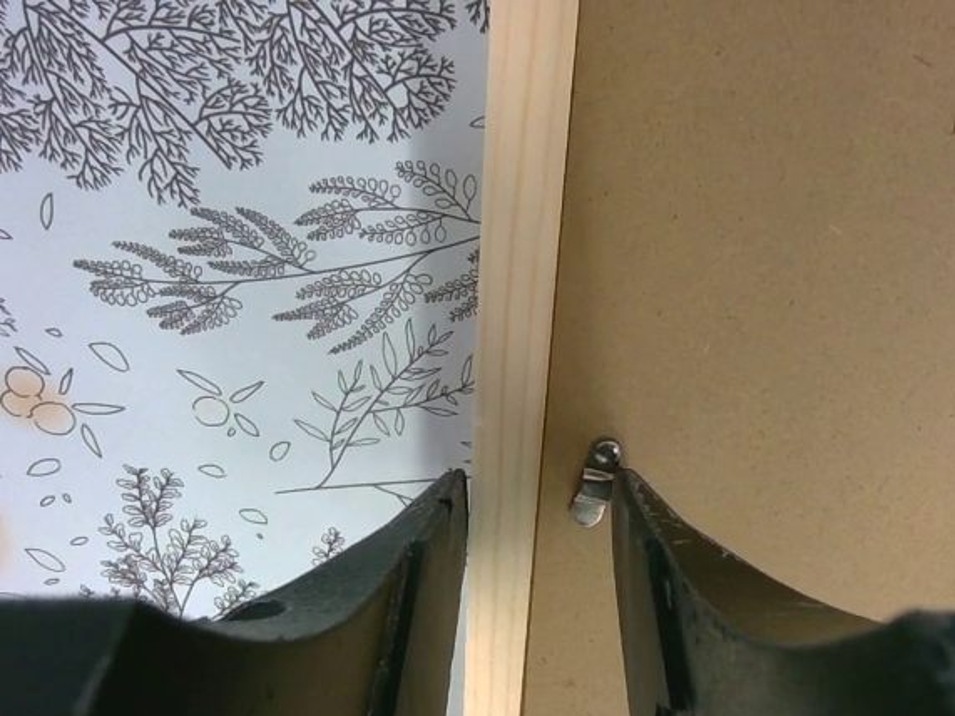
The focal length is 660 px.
1. Compute the distance along the gripper's forward axis from the finger tips to the small metal clip at [604, 455].
0.8 cm
2. Tell me which way, left or right, the TCP should go for the small metal clip at [604, 455].
Options: right | left
right
3. Along the gripper's pointing direction, would the brown backing board at [812, 317] lie beyond a 5 cm advance?
Options: Yes | No
No
4. Checking alignment with the brown backing board at [812, 317]: does the arm go left or right?
Options: left | right
right
